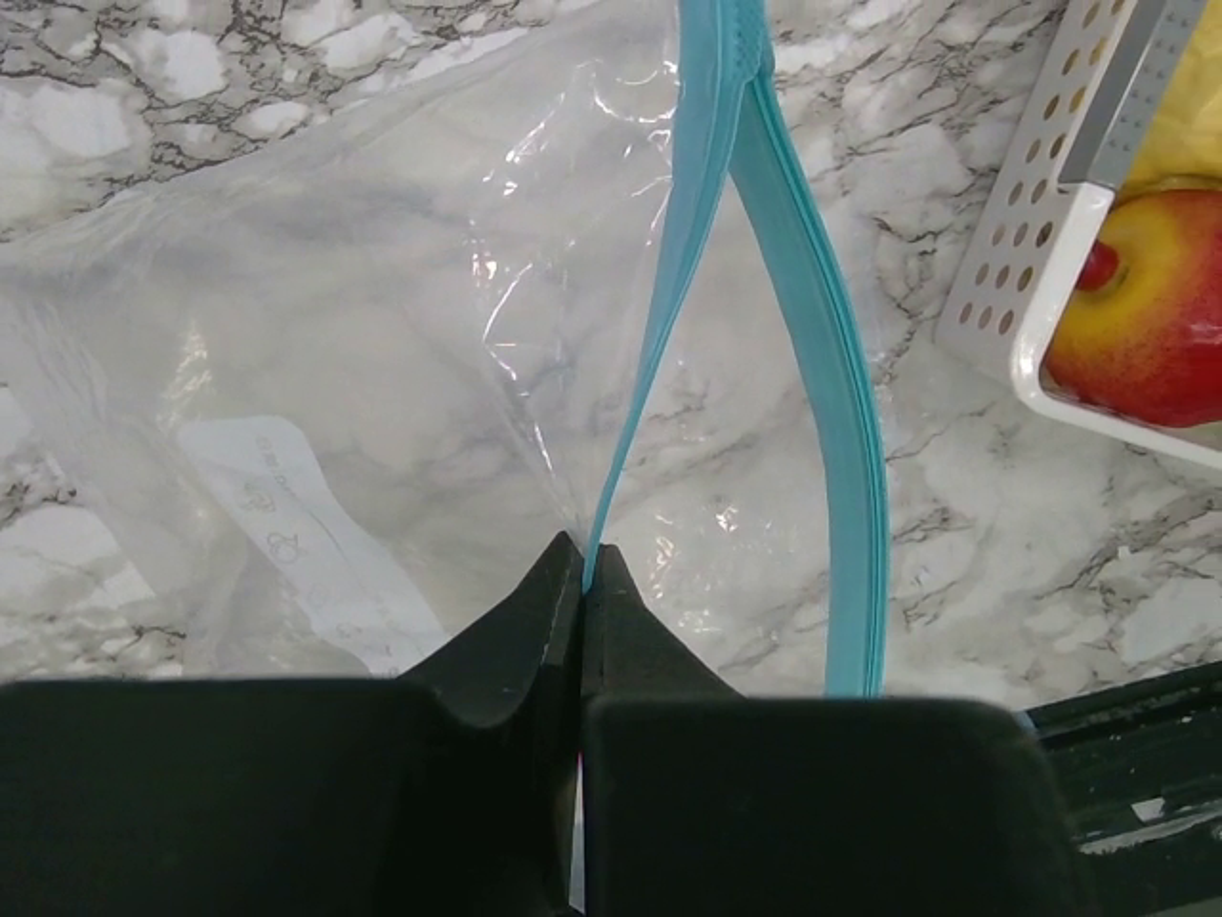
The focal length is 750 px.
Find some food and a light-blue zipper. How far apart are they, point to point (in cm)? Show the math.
Food: pixel (1135, 352), depth ≈ 21.9 cm
Light-blue zipper: pixel (812, 291), depth ≈ 13.2 cm
Offset in the image plane ≈ 11.9 cm
Depth offset = 21.9 - 13.2 = 8.7 cm
Distance = sqrt(offset in the image plane^2 + depth offset^2) = sqrt(11.9^2 + 8.7^2) = 14.7 cm
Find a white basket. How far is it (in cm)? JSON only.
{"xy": [1117, 48], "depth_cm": 20.1}
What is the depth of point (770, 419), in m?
0.310
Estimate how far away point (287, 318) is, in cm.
29.1
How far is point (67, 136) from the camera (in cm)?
26.4
